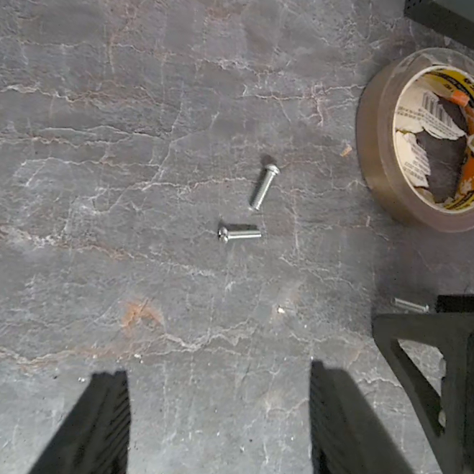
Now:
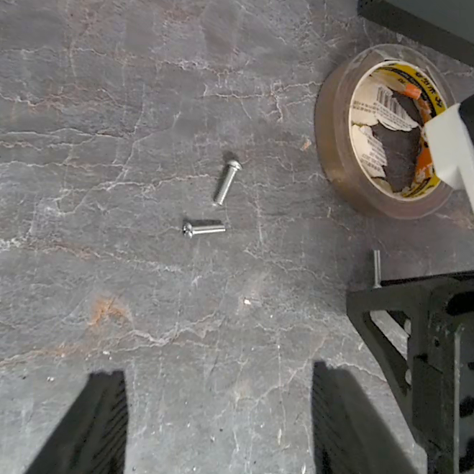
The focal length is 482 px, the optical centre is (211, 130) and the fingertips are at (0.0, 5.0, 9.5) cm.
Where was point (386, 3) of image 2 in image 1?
[436, 6]
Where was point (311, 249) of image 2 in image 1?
[349, 258]
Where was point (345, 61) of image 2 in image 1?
[390, 64]
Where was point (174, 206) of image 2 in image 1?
[209, 209]
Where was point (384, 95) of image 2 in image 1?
[429, 101]
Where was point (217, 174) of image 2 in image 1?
[254, 178]
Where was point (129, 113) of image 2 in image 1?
[166, 112]
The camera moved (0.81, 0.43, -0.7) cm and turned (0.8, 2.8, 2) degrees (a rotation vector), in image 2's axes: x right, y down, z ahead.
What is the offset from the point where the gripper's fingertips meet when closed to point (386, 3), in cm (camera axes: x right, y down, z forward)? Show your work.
Match in image 1: (436, 6)
Lens distortion: small
Without the rotation = (436, 6) rotated by (-0.8, -2.8, -2) degrees = (403, 8)
Shift in x = 403 - 386 = 17 px
Pixels from centre = 403 - 211 = 192 px
Depth = (focal length × move right - pixels from centre × move ahead) / shift = (482 × 0.81 - 192 × (-0.7)) / 17 = (390.42 - (-134.4)) / 17 = 524.82 / 17 = 30.9 cm
Right of the camera ≈ 11.2 cm
Down from the camera ≈ -7.5 cm
From the fingertips = (right, down, depth) - fingertips = (11.2, -7.5, 30.9) - (0.0, 5.0, 9.5) = (11.2, -12.5, 21.4) cm
Between the fingers? no
